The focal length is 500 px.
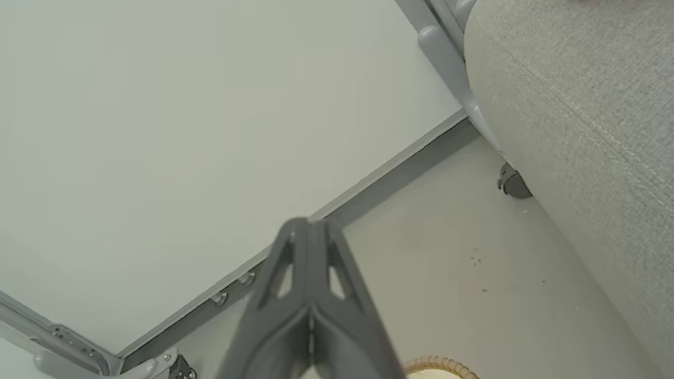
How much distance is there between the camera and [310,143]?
883 mm

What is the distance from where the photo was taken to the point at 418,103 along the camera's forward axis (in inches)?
34.26

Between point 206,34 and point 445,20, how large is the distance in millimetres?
374

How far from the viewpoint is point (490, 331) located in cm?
65.4

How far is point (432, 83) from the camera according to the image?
33.58 inches

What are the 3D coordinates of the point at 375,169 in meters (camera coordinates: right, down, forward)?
(0.069, -0.035, 0.929)

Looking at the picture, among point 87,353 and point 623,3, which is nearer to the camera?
point 623,3

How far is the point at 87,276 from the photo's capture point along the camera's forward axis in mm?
980

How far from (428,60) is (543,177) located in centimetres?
47.7

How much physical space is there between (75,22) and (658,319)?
0.79 m

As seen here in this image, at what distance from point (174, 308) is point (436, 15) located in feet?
2.55

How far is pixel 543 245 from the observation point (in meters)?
0.69

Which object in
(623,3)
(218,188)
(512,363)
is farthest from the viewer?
(218,188)

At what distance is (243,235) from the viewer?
0.97m

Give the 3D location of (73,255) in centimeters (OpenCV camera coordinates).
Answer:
(-52.6, 13.4, 94.8)

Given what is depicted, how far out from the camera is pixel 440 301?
0.73 metres

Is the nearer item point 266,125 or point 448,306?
point 448,306

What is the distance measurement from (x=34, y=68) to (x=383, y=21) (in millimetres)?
557

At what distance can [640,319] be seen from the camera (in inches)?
12.38

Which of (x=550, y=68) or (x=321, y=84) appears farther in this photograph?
(x=321, y=84)

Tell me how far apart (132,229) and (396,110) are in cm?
54.5

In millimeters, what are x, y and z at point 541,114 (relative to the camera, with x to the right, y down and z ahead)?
(146, -54, 373)

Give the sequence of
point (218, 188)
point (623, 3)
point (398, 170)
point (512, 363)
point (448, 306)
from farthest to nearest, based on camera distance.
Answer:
point (398, 170) → point (218, 188) → point (448, 306) → point (512, 363) → point (623, 3)
